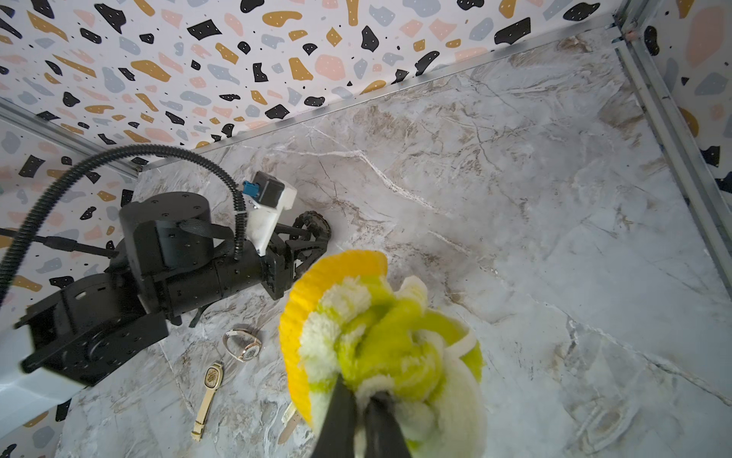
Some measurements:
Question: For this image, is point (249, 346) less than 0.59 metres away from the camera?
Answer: yes

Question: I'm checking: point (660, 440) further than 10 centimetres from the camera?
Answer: yes

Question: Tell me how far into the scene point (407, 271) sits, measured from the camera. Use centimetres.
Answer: 39.3 centimetres

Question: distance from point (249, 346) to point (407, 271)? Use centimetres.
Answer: 28.2 centimetres

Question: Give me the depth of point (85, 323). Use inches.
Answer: 8.5 inches

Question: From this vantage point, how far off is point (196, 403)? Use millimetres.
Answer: 453 millimetres

